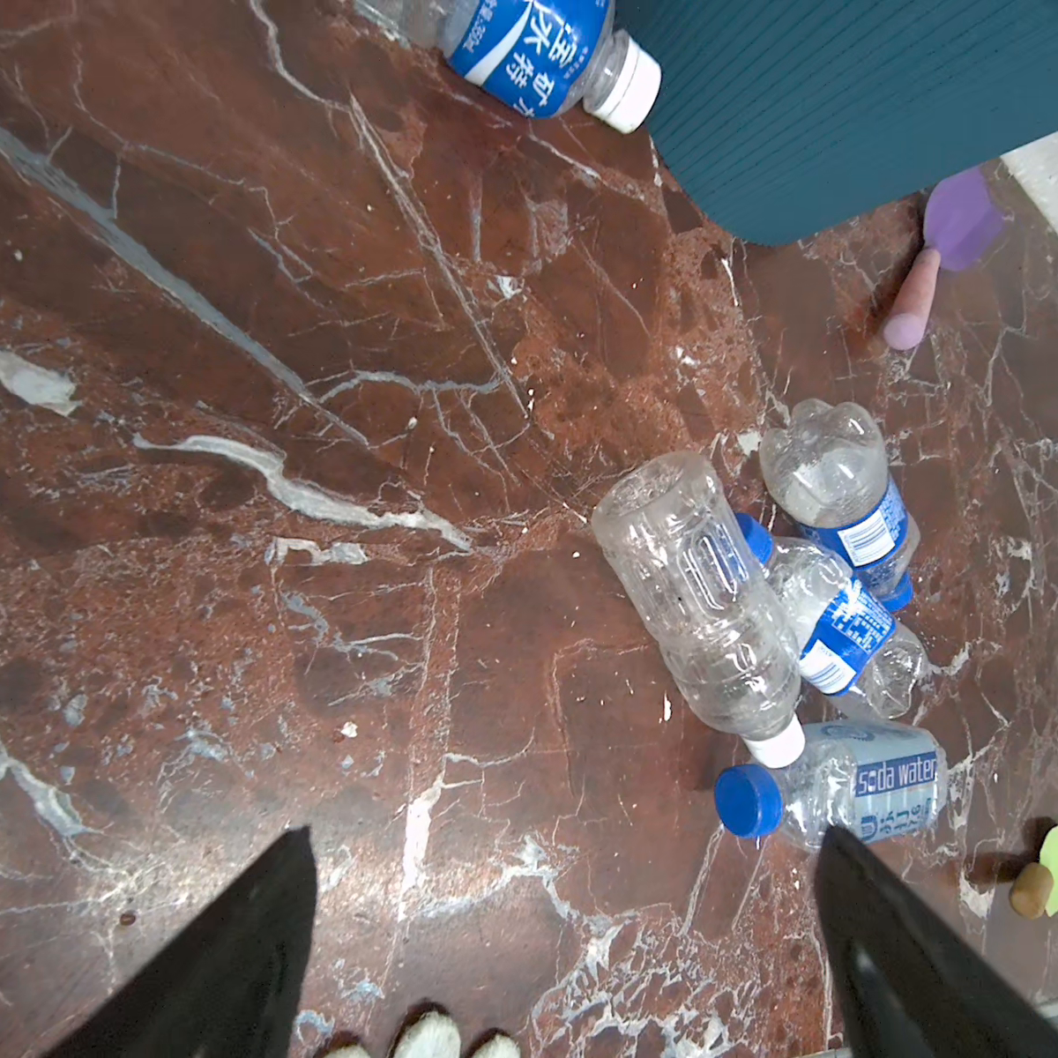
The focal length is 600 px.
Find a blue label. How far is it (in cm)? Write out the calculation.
Pixel: (853, 629)
Edge pixels: (819, 620), (869, 661)
Span in the image = sqrt((869 - 819)^2 + (661 - 620)^2) = 65 px
Real span: about 3.6 cm
Depth = focal length * real span / span in the image = 600 * 3.6 / 65 = 33.2 cm
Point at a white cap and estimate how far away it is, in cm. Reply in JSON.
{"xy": [629, 100], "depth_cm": 27.1}
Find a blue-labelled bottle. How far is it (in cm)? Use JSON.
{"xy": [864, 780], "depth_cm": 32.1}
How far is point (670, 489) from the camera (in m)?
0.25
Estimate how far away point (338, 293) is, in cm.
23.9
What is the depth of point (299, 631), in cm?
22.7
